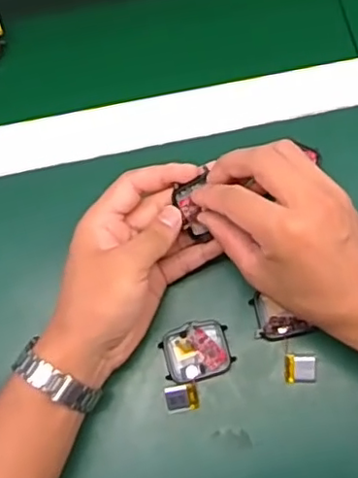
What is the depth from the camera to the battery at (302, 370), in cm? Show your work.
Edge pixels: (285, 368), (316, 368)
True span parallel to the image plane ≈ 2.2 cm
Span in pixels = 316 - 285 = 31 px
Focal length ≈ 600 px
Depth = focal length · true span / span in pixels = 600 · 2.2 / 31 = 42.6 cm
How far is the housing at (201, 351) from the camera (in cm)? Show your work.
Edge pixels: (165, 376), (235, 358)
True span parallel to the image plane ≈ 5.1 cm
Span in pixels = √((235 - 165)² + (376 - 358)²) = 72 px
Depth = focal length · true span / span in pixels = 600 · 5.1 / 72 = 42.5 cm
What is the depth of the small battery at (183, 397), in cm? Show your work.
Edge pixels: (165, 401), (198, 395)
True span parallel to the image plane ≈ 2.3 cm
Span in pixels = √((198 - 165)² + (401 - 395)²) = 34 px
Depth = focal length · true span / span in pixels = 600 · 2.3 / 34 = 40.6 cm
